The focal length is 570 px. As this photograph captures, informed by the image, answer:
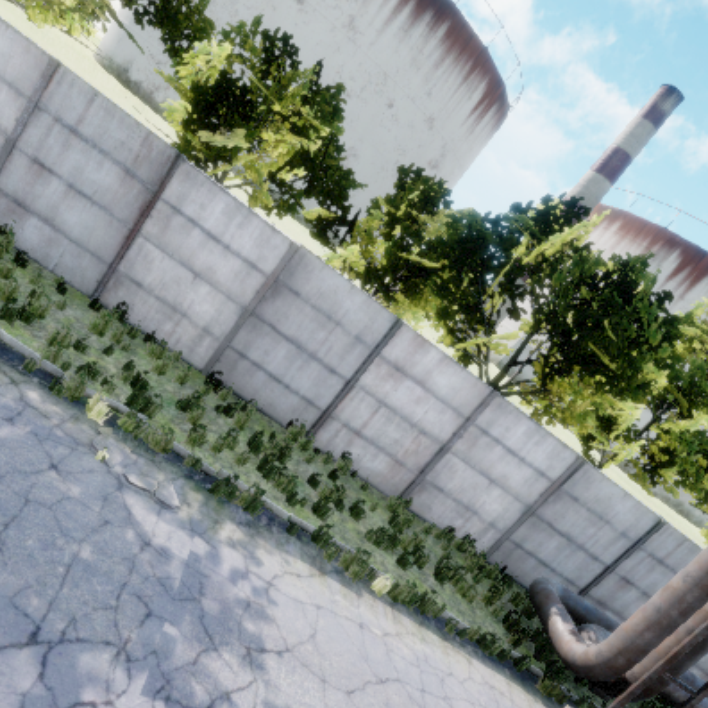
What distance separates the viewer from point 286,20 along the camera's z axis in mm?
66925

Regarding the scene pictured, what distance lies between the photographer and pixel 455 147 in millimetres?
81984

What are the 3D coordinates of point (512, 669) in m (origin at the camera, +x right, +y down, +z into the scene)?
(3.08, 6.20, 11.04)

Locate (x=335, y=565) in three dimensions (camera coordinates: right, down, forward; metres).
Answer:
(-0.35, 3.76, 9.92)

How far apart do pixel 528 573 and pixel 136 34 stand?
8026 cm

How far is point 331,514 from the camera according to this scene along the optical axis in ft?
36.0

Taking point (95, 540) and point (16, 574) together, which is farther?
point (95, 540)

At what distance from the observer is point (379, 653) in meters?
8.64

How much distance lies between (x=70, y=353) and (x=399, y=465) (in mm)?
7933

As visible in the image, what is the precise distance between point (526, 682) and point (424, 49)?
7327cm

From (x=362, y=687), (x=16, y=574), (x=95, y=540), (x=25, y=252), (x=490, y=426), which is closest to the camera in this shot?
(x=16, y=574)

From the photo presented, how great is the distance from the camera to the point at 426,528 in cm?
1398

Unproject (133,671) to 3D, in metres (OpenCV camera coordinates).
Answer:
(-2.27, 3.26, 5.61)

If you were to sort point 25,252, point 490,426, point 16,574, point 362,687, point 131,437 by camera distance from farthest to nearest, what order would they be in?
point 490,426, point 25,252, point 131,437, point 362,687, point 16,574

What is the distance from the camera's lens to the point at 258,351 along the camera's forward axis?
1310cm

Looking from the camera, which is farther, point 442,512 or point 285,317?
point 442,512

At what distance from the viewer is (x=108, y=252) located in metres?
12.3

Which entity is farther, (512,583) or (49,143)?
(512,583)

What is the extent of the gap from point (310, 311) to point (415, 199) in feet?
17.9

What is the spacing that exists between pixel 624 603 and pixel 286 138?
1725 centimetres

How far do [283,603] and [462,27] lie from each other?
254 ft

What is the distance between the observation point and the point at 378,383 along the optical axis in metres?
13.5

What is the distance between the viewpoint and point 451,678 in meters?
9.37
